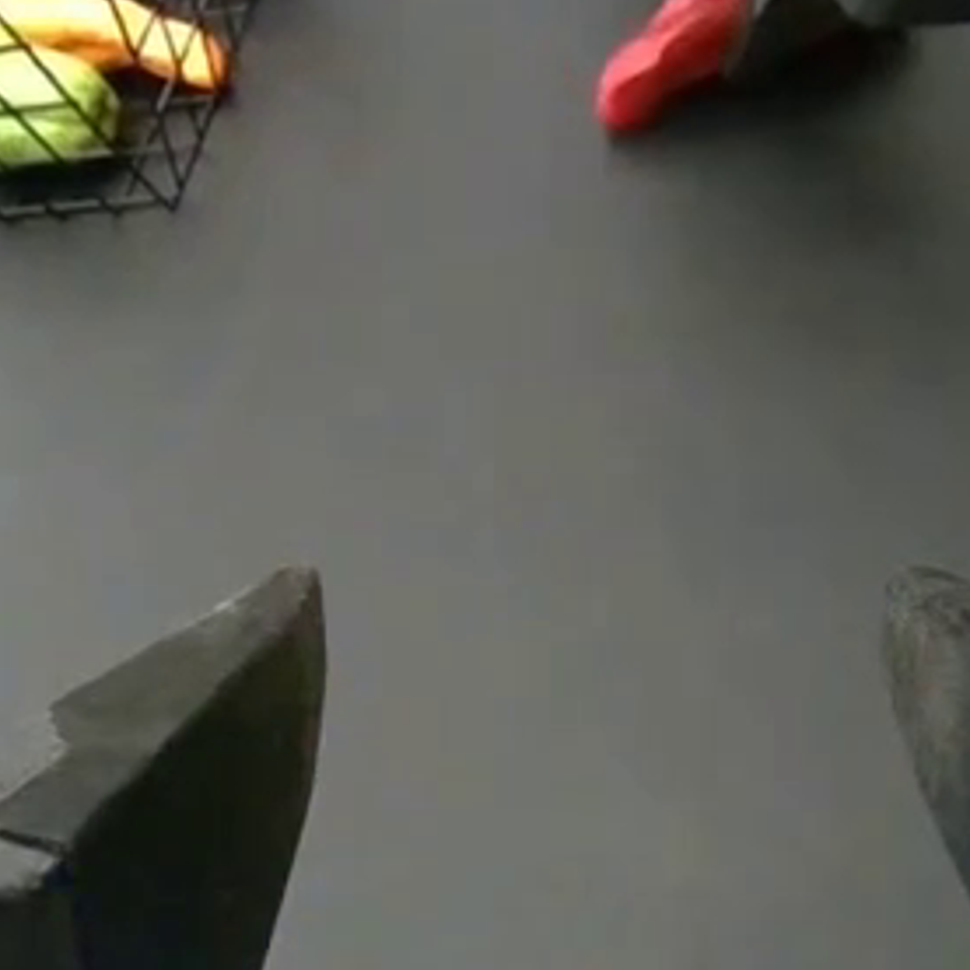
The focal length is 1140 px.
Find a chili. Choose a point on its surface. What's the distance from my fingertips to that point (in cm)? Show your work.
Where the fingertips would meet: pixel (608, 640), depth ≈ 11.0 cm
Chili: pixel (677, 47), depth ≈ 38.9 cm
Ahead = object depth − fingertip depth = 38.9 − 11.0 = 27.9 cm
Right of the fingertips ≈ 5.0 cm
Down from the fingertips ≈ -15.4 cm
Straight-line distance = √(ahead² + right² + down²) = √(27.9² + 5.0² + (-15.4)²) = 32.3 cm
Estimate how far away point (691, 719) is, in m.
0.284
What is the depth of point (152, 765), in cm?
6.8
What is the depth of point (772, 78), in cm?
40.4
